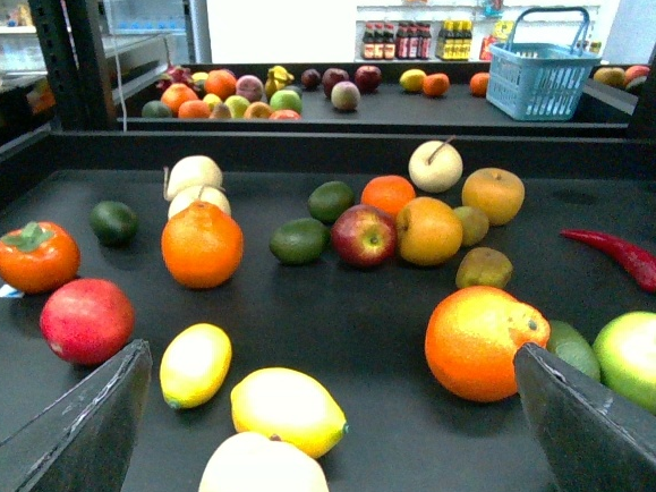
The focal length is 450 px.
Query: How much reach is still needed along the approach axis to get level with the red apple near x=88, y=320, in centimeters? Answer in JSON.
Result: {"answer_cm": 25.4}
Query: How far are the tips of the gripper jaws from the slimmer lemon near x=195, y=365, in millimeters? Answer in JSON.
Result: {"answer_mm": 311}
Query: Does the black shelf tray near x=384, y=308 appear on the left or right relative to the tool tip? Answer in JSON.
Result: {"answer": "right"}
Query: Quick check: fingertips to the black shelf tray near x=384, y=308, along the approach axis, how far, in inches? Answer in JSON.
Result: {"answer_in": 13.9}
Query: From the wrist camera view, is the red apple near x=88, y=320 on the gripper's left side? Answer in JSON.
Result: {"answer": true}
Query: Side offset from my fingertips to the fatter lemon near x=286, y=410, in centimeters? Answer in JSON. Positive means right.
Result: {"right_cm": -1.4}
